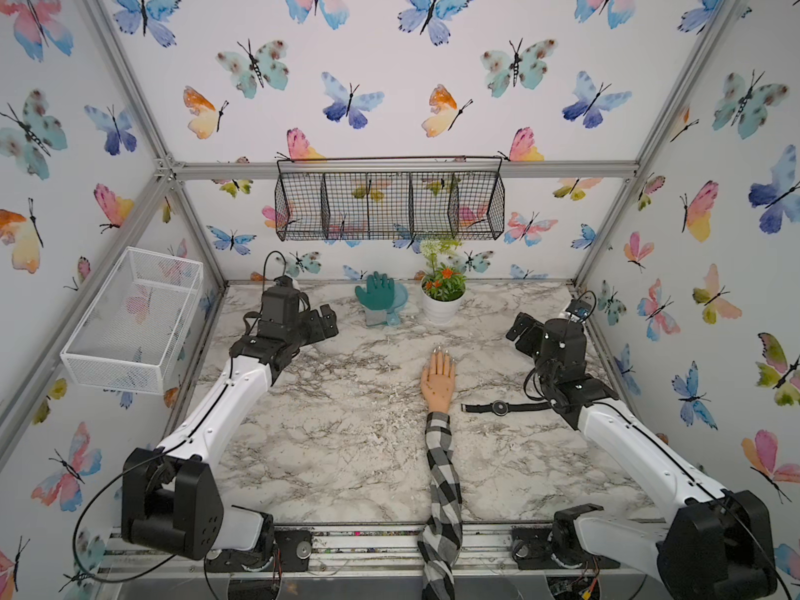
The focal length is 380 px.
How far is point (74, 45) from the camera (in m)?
0.691
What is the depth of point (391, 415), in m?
0.941
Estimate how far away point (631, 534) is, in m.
0.534
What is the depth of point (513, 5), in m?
0.722
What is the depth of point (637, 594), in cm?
70.2
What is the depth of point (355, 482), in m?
0.841
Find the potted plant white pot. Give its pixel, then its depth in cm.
(443, 290), 102.6 cm
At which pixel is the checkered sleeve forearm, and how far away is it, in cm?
(440, 539), 70.7 cm
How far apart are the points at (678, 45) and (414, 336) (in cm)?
85.4
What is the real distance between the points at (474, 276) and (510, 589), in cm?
85.9
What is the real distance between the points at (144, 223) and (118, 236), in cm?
8.4
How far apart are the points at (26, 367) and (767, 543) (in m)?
0.982
